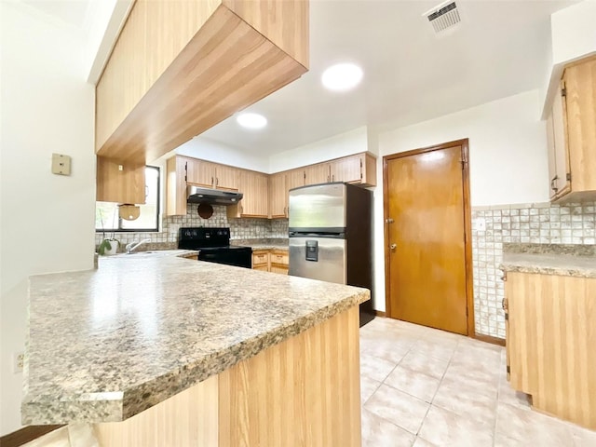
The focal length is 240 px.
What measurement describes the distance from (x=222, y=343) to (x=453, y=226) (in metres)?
2.84

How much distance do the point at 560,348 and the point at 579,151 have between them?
45.2 inches

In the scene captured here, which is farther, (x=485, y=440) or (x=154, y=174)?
(x=154, y=174)

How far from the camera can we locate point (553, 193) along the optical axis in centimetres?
189

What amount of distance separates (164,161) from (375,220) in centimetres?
287

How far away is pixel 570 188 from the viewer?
4.73ft

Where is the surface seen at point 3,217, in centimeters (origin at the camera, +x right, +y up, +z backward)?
(-137, 3, -113)

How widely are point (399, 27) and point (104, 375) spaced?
2037mm

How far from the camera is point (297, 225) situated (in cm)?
316

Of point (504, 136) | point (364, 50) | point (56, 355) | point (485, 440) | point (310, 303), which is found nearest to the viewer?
point (56, 355)

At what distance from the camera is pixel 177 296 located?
0.74 m

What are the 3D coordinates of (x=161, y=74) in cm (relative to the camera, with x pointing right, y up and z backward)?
(-42, 47, -76)

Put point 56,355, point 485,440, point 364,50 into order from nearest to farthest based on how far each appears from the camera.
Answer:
point 56,355 → point 485,440 → point 364,50

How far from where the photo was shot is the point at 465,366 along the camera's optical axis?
1.96 m

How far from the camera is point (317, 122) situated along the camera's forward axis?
2.84 metres

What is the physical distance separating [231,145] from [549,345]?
3794 mm

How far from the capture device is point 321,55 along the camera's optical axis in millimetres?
1733

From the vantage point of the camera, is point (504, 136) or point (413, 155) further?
point (413, 155)

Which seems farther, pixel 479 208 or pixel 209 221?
pixel 209 221

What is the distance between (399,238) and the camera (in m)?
2.99

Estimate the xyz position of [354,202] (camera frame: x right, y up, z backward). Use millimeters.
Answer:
(662, 246, -2852)

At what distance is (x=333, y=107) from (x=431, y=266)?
80.6 inches

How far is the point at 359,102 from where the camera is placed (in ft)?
7.89
